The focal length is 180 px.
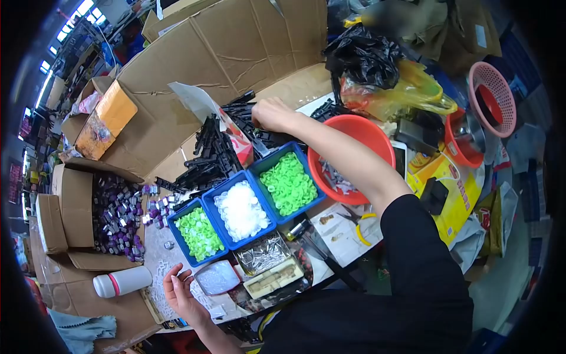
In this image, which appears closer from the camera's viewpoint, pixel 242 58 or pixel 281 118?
pixel 281 118

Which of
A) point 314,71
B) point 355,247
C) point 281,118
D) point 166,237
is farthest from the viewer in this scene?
point 314,71

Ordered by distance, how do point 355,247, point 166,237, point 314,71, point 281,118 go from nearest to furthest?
point 281,118 → point 355,247 → point 166,237 → point 314,71

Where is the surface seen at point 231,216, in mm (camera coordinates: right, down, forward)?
(-113, 97, 389)

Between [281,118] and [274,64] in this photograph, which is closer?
[281,118]

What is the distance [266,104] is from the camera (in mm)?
348

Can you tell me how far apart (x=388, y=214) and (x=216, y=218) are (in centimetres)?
33.8

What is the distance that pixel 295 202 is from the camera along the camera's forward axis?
38.1cm

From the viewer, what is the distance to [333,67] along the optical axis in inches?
18.31

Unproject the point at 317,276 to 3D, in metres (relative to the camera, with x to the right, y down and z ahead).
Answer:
(0.083, 0.243, 0.370)

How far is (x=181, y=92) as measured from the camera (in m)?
0.336

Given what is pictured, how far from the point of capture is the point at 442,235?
1.113 ft

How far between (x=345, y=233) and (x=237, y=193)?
0.867 feet

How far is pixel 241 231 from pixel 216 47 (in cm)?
42.7

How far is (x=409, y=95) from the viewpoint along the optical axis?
0.298 metres

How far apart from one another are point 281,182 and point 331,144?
16.1 centimetres

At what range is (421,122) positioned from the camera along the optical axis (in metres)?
0.380

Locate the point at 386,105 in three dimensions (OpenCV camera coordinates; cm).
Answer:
(22.2, -14.4, 32.1)

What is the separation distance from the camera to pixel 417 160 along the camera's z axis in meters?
0.391

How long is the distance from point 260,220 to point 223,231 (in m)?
0.088

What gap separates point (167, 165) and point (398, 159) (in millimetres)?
745

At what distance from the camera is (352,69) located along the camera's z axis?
403 millimetres

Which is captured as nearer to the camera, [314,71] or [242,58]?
[242,58]
